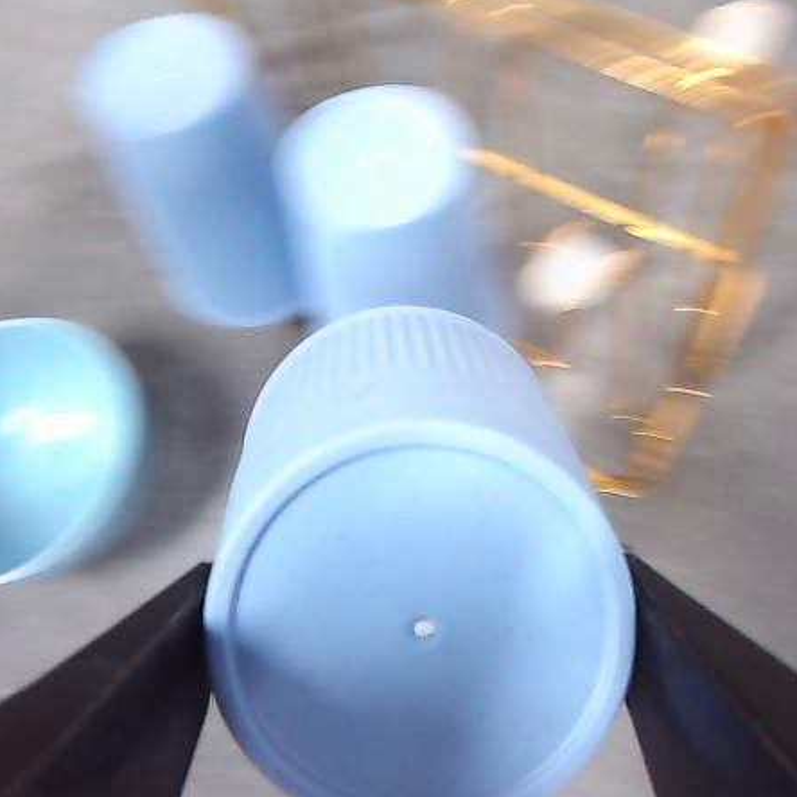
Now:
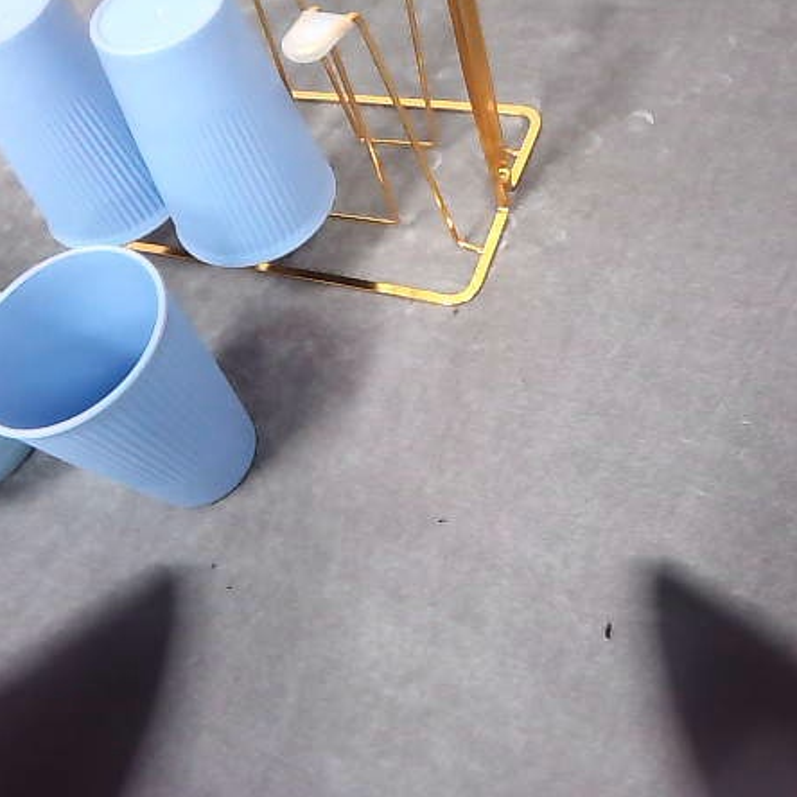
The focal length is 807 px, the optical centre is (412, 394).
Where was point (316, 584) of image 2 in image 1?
hidden
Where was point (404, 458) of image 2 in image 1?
hidden
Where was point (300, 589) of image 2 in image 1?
hidden
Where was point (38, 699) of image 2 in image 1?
on the gripper
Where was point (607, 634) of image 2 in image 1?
out of view
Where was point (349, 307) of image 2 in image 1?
hidden
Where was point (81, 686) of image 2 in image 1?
on the gripper
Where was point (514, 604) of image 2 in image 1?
out of view
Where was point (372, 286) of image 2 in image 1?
hidden
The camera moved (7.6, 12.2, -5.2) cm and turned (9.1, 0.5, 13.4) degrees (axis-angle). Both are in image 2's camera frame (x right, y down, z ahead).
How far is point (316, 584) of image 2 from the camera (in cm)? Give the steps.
In image 1: hidden, so can't triangulate
Depth: about 34.5 cm
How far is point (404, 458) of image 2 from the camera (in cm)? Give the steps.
In image 1: hidden, so can't triangulate
Depth: about 36.3 cm
